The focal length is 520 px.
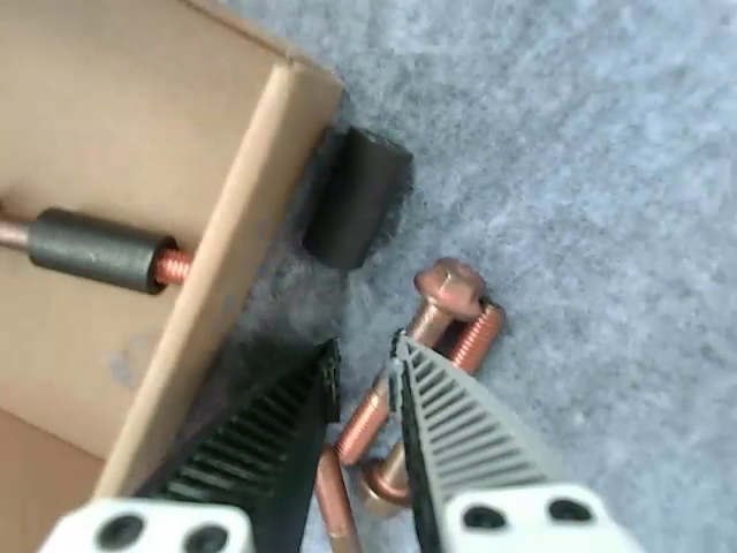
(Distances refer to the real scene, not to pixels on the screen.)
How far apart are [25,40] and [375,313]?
0.122 m

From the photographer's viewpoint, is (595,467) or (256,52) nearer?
(256,52)

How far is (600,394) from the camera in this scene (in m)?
0.156

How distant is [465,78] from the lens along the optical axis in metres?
0.132

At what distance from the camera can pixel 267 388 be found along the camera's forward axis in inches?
4.34

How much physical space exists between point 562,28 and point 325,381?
0.102 meters

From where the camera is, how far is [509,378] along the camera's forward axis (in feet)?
0.517

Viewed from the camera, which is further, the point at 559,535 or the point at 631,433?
the point at 631,433

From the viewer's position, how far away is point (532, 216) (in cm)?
14.1

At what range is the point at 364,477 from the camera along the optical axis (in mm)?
162

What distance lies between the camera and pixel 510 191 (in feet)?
0.459

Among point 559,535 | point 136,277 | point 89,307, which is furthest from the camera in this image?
point 89,307

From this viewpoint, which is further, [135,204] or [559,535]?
[135,204]

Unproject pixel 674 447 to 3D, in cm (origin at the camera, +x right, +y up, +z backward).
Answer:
(9.4, -5.2, -15.9)

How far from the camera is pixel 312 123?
0.121 m

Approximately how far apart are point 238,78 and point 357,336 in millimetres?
80

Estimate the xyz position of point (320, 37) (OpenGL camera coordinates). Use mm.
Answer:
(-12, 61, -133)

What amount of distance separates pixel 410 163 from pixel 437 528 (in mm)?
92

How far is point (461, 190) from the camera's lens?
0.141 meters

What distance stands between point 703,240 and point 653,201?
1.8 cm

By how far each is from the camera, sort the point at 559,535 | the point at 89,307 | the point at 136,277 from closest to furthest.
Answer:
1. the point at 559,535
2. the point at 136,277
3. the point at 89,307

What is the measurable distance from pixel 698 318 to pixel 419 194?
0.085 meters

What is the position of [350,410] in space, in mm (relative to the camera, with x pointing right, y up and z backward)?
(-5, -43, -168)
